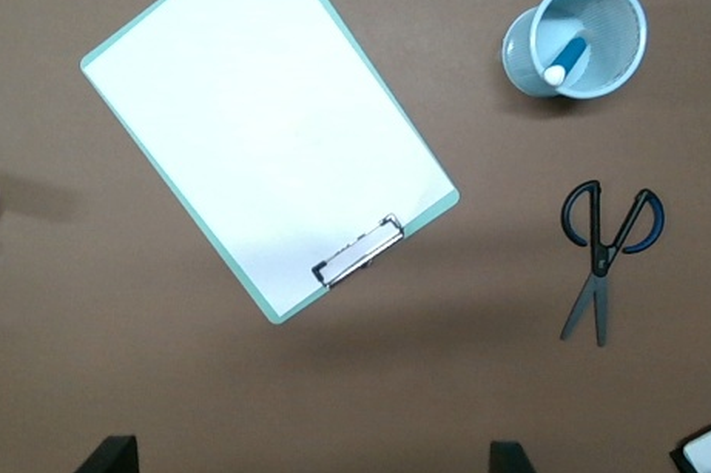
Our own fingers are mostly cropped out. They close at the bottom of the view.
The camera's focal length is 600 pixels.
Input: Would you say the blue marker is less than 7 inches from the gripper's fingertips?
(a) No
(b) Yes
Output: a
